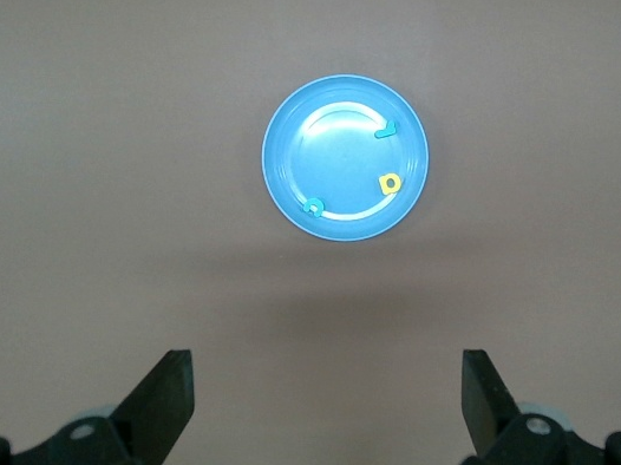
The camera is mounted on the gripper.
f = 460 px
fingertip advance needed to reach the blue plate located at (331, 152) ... 40.6 cm
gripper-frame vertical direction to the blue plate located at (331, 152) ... up
